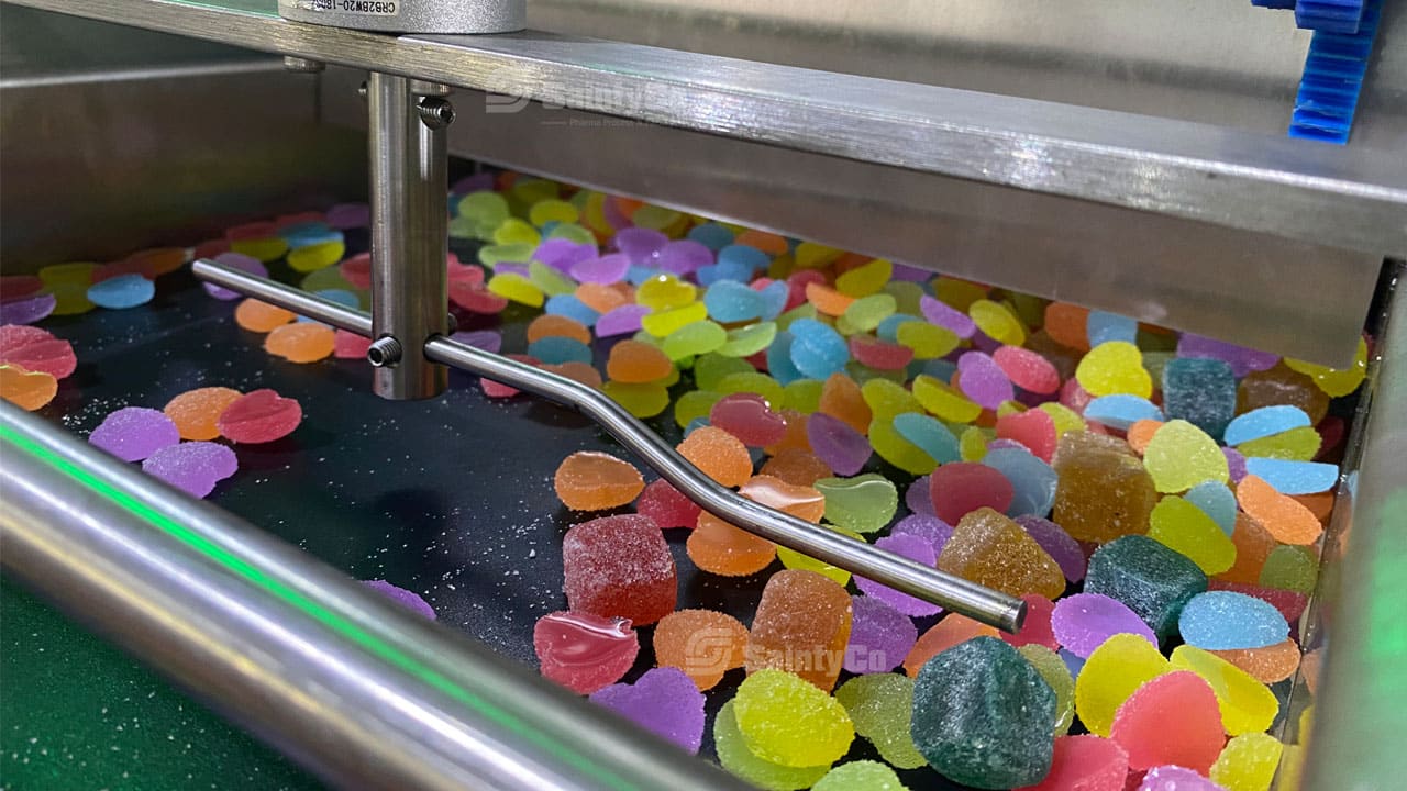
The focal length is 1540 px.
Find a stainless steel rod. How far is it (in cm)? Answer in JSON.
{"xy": [666, 464], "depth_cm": 27.7}
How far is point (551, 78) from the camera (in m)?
0.22
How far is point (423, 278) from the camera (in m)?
0.29
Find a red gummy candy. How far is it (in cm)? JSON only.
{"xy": [619, 569], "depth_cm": 26.5}
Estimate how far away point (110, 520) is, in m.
0.20
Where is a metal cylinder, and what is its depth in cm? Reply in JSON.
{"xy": [407, 235], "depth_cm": 28.7}
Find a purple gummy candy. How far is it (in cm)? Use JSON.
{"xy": [660, 705], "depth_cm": 24.4}
